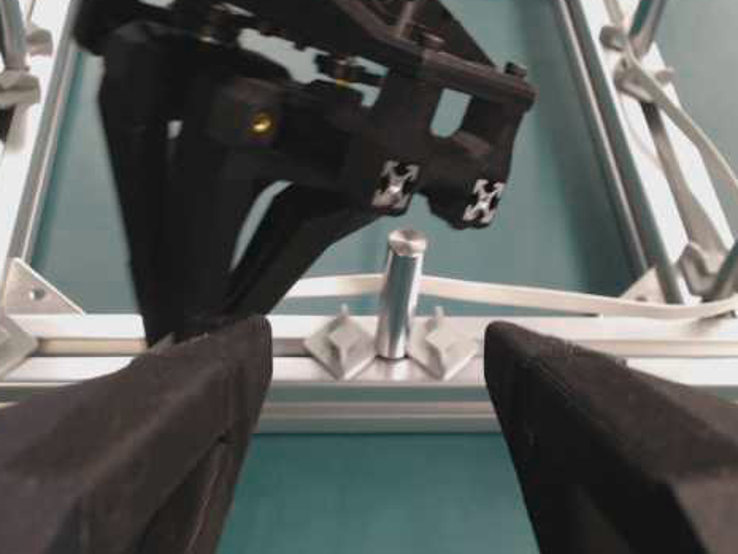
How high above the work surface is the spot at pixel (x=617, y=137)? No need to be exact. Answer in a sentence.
It's 2 centimeters up.

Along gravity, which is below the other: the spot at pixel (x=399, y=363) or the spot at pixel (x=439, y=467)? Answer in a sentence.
It's the spot at pixel (x=439, y=467).

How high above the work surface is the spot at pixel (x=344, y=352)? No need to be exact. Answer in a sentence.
Its height is 3 centimeters.

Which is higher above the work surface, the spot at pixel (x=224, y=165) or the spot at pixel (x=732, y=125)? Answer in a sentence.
It's the spot at pixel (x=224, y=165).

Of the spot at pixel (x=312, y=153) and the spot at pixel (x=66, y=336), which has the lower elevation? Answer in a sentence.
The spot at pixel (x=66, y=336) is lower.

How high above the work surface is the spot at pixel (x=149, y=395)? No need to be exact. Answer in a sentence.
Its height is 23 centimeters.

